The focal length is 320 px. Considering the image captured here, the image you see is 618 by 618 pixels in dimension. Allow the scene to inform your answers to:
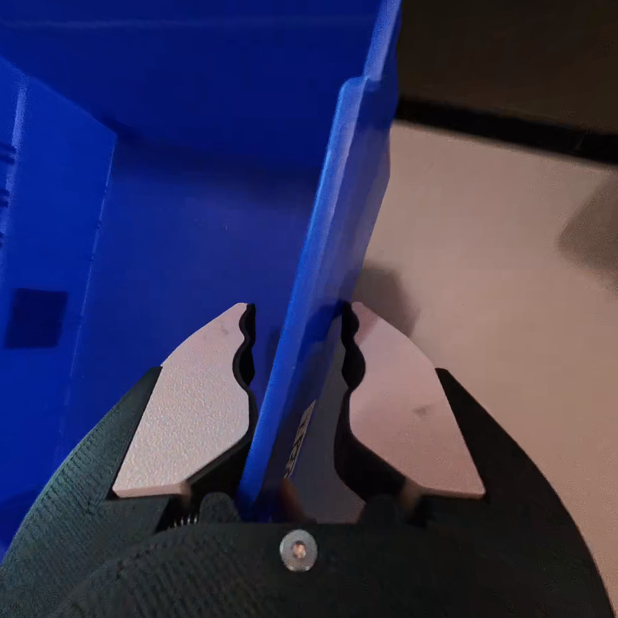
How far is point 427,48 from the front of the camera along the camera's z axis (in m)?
0.26

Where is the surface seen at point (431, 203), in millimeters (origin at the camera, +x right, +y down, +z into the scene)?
(88, -75, 239)

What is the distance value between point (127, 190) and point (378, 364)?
0.22m

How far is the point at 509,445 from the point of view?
0.07 meters

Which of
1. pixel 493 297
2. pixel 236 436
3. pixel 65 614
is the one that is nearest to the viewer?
pixel 65 614

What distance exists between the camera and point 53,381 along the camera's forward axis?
0.22m

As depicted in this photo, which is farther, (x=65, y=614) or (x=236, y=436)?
(x=236, y=436)

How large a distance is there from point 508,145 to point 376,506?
261 mm

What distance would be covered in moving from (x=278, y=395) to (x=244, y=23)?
12.1cm

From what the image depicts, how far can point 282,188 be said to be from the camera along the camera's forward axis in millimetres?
184

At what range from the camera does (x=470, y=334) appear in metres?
0.21

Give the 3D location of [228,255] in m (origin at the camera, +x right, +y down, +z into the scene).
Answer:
(-0.049, -0.031, 0.193)

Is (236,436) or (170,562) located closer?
(170,562)

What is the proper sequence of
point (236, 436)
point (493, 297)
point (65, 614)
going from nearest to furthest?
point (65, 614) → point (236, 436) → point (493, 297)

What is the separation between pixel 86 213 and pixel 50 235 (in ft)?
0.09

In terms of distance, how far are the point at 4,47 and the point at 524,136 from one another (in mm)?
301

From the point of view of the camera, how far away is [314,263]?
0.253ft

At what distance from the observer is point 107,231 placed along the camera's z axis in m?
0.23

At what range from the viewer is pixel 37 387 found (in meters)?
0.21

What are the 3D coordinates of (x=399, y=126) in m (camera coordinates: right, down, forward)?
(0.069, -0.139, 0.258)

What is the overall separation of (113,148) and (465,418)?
0.870 feet

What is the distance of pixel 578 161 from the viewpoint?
8.33 inches

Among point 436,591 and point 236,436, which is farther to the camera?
point 236,436
